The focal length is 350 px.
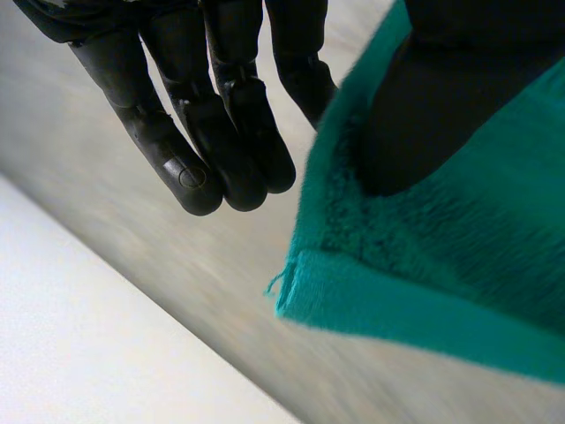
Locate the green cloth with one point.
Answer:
(459, 266)

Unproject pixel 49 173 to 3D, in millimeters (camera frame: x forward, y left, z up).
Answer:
(715, 486, 86)

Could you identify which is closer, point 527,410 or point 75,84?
point 527,410

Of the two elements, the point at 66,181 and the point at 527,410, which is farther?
the point at 66,181

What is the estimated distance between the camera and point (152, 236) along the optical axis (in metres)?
0.633

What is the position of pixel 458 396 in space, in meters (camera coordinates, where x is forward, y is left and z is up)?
(0.486, -0.248, -0.257)

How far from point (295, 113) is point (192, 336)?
0.430m

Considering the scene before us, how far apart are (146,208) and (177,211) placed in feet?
0.214

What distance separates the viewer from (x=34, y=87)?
0.730m

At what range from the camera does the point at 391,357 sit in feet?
1.679

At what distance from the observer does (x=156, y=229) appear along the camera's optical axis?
0.631 meters

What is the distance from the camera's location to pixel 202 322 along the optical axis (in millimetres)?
600

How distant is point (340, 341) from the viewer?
536 mm

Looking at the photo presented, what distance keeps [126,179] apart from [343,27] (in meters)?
0.469

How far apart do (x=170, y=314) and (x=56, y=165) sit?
0.397 m

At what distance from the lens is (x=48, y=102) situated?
2.353ft

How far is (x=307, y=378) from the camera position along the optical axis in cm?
55.2
